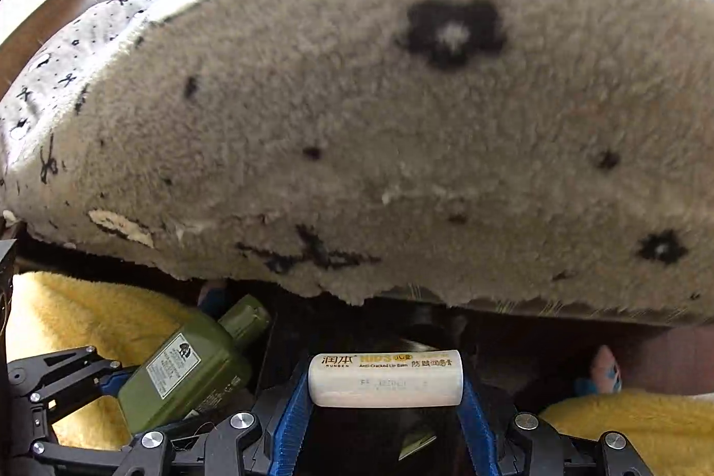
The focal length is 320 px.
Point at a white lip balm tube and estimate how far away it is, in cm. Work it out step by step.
Position in the image: (412, 377)
Edges: (308, 382), (462, 377)
Apparent size = √((462 - 308)² + (382 - 377)²) = 154 px
Actual size ≈ 5.2 cm
Depth = focal length × actual size / apparent size = 320 × 5.2 / 154 = 10.8 cm
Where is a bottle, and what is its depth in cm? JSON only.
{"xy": [197, 368], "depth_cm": 13.5}
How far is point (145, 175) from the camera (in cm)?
14.0
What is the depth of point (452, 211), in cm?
12.3
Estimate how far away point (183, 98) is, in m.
0.097
